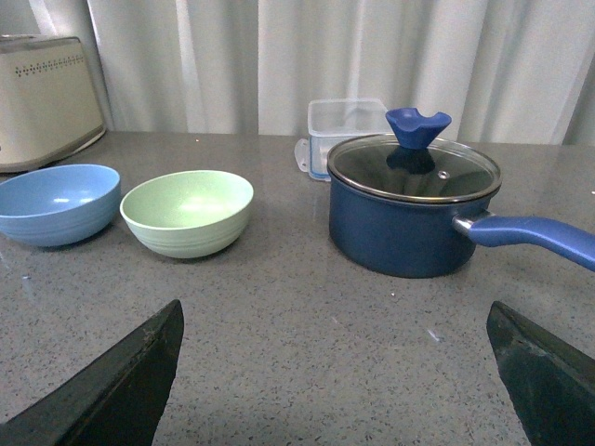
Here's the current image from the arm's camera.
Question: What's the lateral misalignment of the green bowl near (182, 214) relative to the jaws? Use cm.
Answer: left by 14.2 centimeters

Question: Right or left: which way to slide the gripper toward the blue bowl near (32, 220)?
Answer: left

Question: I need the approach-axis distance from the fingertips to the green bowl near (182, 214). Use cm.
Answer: ~30.2 centimeters

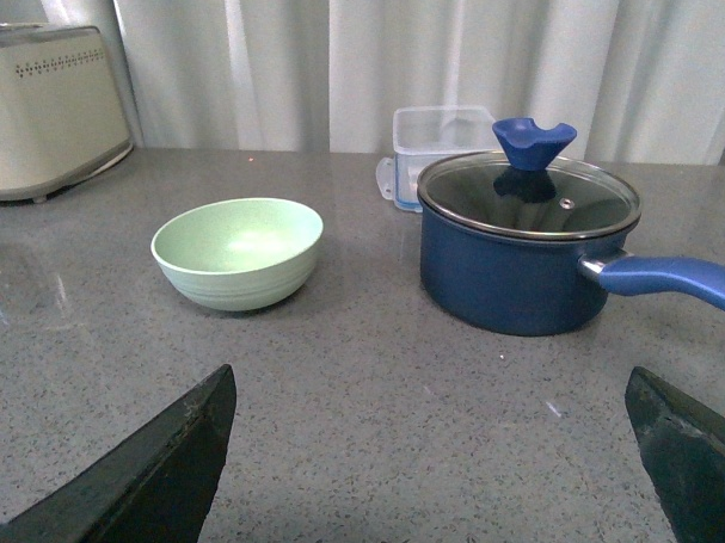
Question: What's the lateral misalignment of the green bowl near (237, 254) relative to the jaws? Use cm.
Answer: left by 14.1 centimeters

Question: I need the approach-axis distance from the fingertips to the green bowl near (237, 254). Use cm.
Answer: ~30.3 centimeters

